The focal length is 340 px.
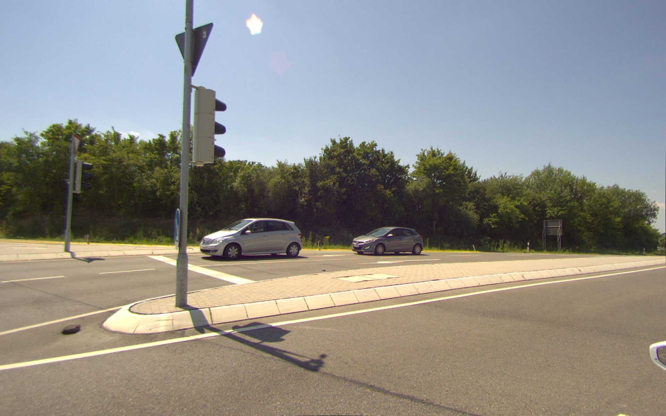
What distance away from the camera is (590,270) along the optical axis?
11386 millimetres

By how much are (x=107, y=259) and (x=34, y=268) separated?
209 cm

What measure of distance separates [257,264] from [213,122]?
21.2 feet

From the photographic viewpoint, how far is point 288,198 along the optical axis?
33.1 metres

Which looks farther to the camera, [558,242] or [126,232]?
[558,242]

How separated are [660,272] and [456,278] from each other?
8.59m

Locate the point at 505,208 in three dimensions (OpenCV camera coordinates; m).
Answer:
(20.30, -0.23, 40.69)

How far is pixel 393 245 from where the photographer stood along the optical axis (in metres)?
17.9

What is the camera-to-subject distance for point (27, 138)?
2853cm

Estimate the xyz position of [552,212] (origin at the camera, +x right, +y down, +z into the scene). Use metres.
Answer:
(29.68, 0.28, 46.69)

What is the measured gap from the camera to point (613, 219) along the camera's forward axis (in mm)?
64635

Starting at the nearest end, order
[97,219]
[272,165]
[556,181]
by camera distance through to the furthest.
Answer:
[97,219], [272,165], [556,181]

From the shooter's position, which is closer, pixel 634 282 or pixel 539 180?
pixel 634 282

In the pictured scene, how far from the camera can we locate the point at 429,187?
36.0 meters

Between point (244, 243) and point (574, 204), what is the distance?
176 ft

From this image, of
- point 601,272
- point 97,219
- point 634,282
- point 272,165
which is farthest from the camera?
point 272,165

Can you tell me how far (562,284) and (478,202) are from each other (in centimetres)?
3614

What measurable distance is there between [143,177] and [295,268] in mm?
24693

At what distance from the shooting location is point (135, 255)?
12.5 meters

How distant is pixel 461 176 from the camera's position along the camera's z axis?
124 ft

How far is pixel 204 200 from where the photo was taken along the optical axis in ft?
104

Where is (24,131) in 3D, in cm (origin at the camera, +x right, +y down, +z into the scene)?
(-2584, -629, 2834)

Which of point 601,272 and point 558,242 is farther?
point 558,242
